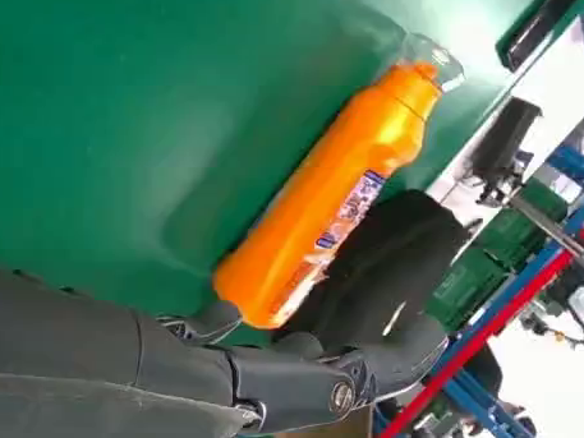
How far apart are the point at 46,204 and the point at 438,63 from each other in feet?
1.041

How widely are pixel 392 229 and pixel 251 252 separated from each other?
0.708 feet

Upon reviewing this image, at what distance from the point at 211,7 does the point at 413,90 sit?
0.649 ft

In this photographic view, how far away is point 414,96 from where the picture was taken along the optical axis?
453 mm

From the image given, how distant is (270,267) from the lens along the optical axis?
0.484 meters

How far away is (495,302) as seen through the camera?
7.668 feet

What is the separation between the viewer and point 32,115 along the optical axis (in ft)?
0.957

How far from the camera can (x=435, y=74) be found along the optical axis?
45.5cm

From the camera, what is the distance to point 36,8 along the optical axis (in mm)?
255

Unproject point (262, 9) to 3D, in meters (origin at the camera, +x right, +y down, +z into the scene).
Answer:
(-0.018, -0.133, 0.349)

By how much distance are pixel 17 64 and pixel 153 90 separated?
3.28 inches

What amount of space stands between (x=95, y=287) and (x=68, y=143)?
145 millimetres

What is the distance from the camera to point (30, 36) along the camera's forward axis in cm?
26.2

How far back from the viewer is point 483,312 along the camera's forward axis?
7.809 ft

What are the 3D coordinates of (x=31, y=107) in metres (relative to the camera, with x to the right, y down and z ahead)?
(-0.135, -0.058, 0.289)

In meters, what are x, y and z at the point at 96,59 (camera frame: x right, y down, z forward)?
(-0.103, -0.085, 0.294)

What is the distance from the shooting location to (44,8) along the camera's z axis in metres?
0.257

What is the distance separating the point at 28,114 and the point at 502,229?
2.269 meters
